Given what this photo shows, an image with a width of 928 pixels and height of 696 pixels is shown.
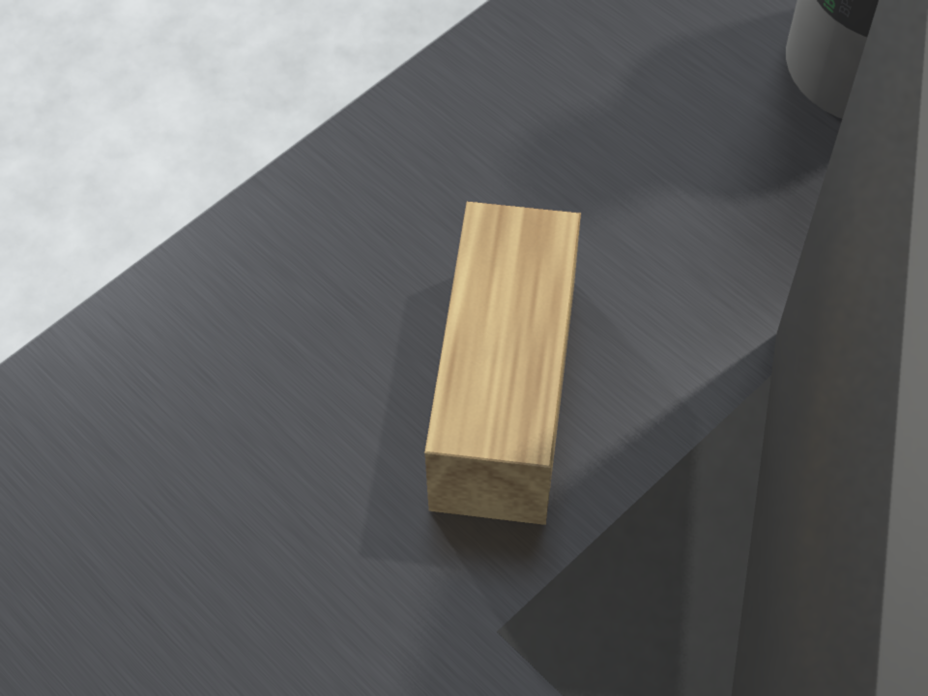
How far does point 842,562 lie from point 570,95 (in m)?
0.297

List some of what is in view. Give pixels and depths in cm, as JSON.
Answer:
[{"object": "block", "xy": [503, 363], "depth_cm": 43.2}]

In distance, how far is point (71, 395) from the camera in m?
0.471

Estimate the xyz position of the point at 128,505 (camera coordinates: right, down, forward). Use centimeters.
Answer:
(-9.8, 4.6, 45.1)

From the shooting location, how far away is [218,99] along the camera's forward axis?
1358mm

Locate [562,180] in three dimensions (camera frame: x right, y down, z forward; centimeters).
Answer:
(3.2, -5.5, 51.1)

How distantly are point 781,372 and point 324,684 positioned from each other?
15.4 centimetres

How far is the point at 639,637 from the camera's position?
0.428 meters

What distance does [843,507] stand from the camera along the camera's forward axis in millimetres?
271

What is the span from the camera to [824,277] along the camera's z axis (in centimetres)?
36.9

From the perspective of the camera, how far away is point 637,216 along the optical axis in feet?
1.652

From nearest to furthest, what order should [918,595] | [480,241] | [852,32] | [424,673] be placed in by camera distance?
[918,595] < [424,673] < [480,241] < [852,32]

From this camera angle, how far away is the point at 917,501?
0.737 feet

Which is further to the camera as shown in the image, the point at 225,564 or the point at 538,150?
the point at 538,150

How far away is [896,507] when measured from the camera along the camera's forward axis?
224 mm

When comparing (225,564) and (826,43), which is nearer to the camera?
(225,564)

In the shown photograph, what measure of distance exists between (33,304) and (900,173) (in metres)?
1.064
